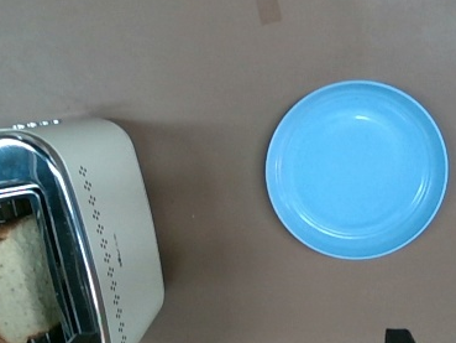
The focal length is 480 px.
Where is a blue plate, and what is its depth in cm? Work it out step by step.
Position in the image: (356, 167)
Opposite edges: (266, 169), (447, 169)
Size in the image = 447 - 266 = 181 px
Real size ~ 19.9 cm
Depth = focal length * real size / size in the image = 480 * 19.9 / 181 = 52.8 cm
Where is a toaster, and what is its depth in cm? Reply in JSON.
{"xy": [66, 172], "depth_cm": 38.5}
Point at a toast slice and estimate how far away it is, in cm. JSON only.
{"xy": [8, 275], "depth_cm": 37.2}
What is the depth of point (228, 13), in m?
0.527
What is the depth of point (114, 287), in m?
0.426
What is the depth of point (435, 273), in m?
0.560
